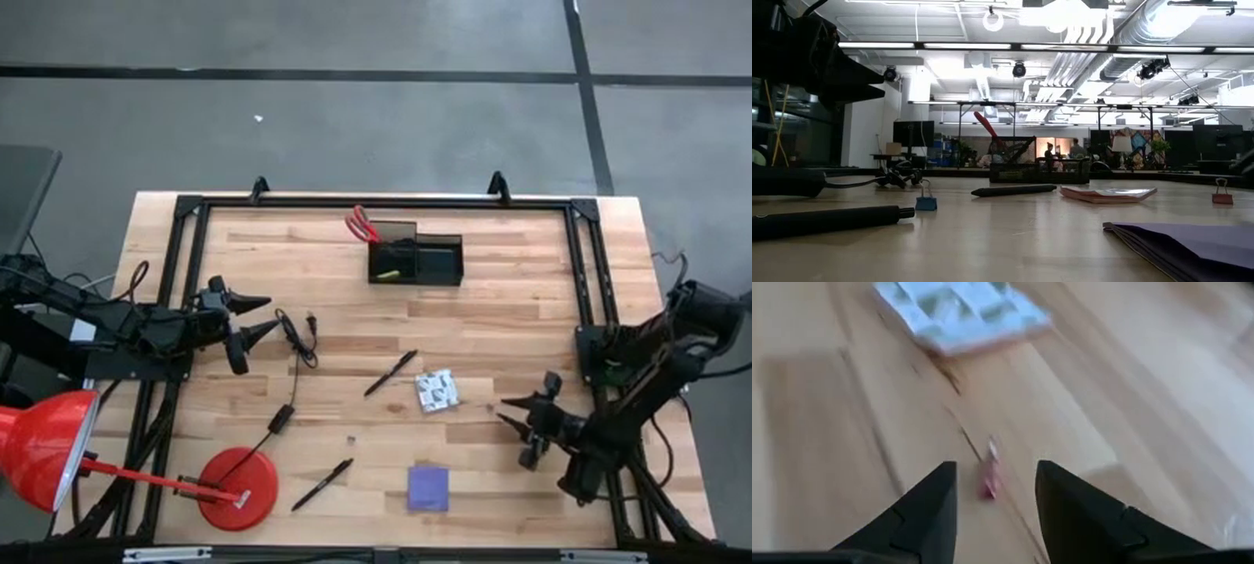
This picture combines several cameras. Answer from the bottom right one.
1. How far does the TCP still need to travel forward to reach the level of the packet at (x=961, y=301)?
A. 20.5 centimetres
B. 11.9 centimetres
B. 11.9 centimetres
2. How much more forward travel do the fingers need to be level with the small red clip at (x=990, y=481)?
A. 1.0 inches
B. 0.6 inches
A. 1.0 inches
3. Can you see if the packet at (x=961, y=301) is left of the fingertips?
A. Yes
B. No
A. Yes
